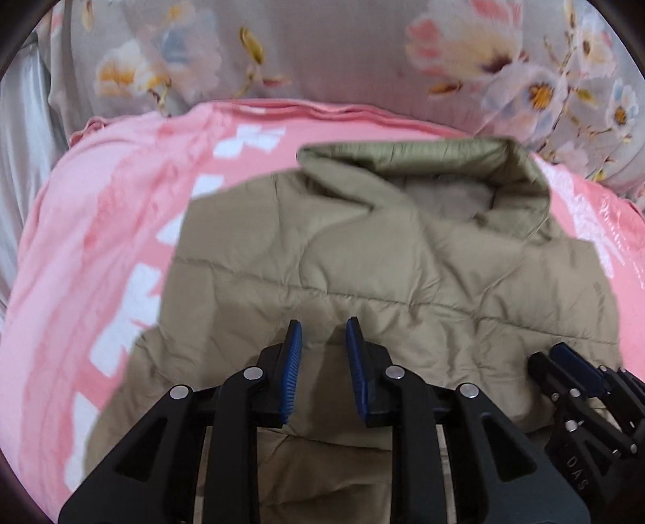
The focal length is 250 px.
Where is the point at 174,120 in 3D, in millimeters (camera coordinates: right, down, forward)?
(-258, -245, 323)

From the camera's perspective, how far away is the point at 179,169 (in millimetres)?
280

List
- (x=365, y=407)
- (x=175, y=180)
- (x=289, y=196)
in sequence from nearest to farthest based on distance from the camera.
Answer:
(x=365, y=407)
(x=289, y=196)
(x=175, y=180)

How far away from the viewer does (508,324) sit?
126 mm

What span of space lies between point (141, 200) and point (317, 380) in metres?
0.302

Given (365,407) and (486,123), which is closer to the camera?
(365,407)

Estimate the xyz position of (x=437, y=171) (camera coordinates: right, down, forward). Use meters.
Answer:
(0.119, -0.092, 0.224)

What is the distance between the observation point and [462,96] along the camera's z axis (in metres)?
0.275

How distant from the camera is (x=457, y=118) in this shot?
319 millimetres

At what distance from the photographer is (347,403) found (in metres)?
0.105

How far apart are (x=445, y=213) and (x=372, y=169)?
8.7cm

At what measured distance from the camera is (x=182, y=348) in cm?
13.5

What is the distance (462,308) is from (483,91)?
13.88 inches

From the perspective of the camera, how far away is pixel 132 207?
0.243 m

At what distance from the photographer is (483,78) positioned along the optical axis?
23.1 cm

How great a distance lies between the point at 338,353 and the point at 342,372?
10 mm

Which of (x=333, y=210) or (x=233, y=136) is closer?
(x=333, y=210)

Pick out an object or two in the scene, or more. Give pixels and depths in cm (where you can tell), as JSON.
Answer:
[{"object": "pink blanket", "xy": [101, 242]}, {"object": "tan quilted jacket", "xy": [383, 262], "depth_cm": 14.7}]
